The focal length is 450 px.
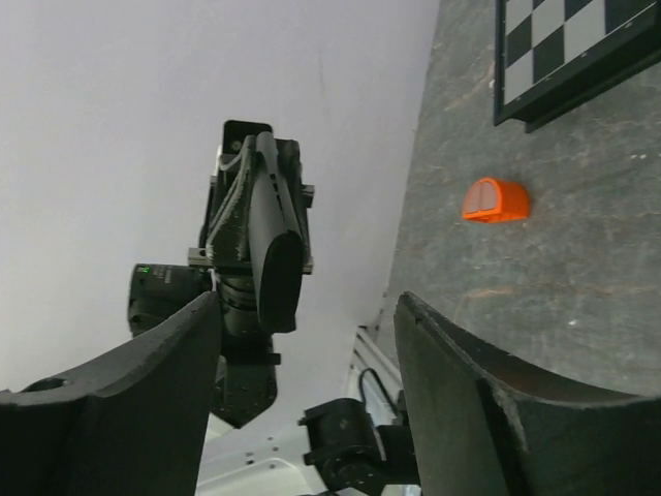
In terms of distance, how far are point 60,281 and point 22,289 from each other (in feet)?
0.18

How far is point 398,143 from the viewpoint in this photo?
2.506 feet

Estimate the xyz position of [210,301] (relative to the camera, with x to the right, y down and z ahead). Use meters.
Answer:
(-0.036, 0.016, 0.133)

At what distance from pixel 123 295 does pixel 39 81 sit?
0.34 metres

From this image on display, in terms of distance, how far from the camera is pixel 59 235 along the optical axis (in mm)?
661

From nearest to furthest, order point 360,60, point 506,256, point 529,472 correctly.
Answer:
point 529,472 < point 506,256 < point 360,60

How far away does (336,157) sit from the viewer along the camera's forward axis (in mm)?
746

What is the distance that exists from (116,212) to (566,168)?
60.6 cm

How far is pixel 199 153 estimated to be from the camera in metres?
0.69

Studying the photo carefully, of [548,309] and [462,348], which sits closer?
[462,348]

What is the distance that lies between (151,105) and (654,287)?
2.141ft

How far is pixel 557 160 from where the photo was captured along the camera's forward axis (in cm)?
39.7

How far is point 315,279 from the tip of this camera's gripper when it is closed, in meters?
0.63

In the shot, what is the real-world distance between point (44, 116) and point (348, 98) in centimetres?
46.1

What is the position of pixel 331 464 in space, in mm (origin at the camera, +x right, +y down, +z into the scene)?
(0, 217, 446)

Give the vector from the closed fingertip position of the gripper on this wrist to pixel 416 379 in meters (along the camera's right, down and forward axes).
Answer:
(0.031, 0.018, -0.029)

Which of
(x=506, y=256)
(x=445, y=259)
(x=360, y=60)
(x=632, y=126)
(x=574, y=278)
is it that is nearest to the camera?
(x=632, y=126)

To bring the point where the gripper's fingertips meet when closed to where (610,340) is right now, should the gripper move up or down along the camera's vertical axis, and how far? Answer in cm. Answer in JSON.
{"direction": "down", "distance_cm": 4.9}

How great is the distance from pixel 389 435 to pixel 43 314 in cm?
55.3

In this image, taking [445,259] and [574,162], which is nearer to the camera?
[574,162]

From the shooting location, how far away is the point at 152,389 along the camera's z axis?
0.08 m

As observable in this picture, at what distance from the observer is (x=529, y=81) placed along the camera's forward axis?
390 millimetres

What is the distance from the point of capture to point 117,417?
0.07 meters

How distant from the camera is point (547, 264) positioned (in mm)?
391

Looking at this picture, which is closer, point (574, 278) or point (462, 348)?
point (462, 348)

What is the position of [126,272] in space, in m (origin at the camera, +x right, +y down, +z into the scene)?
(-0.324, 0.039, 0.694)

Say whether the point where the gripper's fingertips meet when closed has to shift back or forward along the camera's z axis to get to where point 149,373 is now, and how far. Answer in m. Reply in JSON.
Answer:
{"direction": "back", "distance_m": 0.067}
